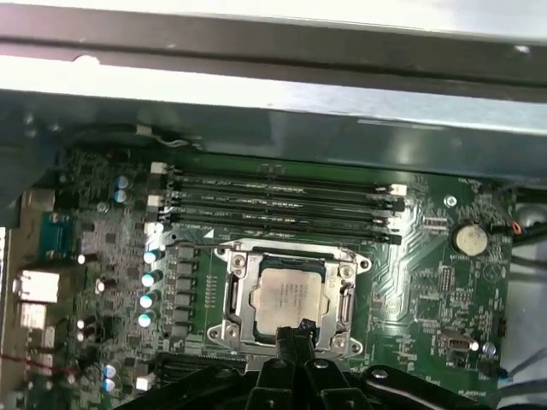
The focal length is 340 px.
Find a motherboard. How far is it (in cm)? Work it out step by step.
Pixel: (179, 254)
Edges: (18, 279), (507, 275)
Size in the image = √((507 - 18)² + (279 - 275)²) = 489 px
Actual size ≈ 30.9 cm
Depth = focal length · actual size / size in the image = 340 · 30.9 / 489 = 21.5 cm
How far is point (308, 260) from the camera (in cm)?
22.1
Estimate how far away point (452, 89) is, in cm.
7.2
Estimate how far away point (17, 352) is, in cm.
20.6
